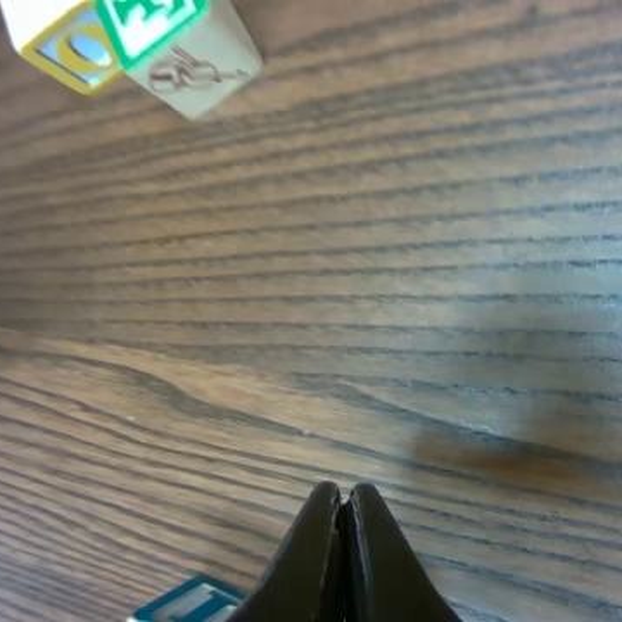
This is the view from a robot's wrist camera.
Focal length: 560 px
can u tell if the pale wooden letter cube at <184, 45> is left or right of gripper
left
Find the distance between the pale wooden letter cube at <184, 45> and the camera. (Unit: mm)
147 mm
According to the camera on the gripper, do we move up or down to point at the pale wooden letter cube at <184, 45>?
up
